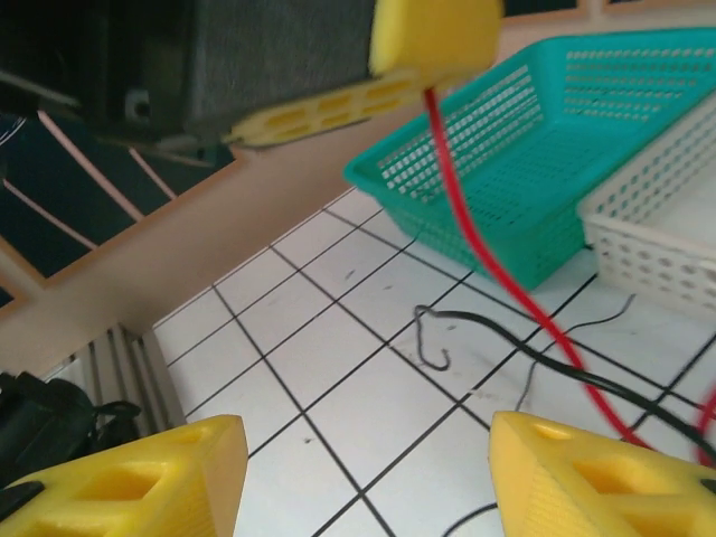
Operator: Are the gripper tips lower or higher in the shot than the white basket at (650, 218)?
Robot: Lower
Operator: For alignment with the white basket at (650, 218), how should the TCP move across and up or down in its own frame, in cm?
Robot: Right by 26.0 cm / down by 5.9 cm
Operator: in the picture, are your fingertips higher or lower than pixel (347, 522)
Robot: Higher
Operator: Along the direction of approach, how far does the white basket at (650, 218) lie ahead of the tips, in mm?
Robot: 307 mm
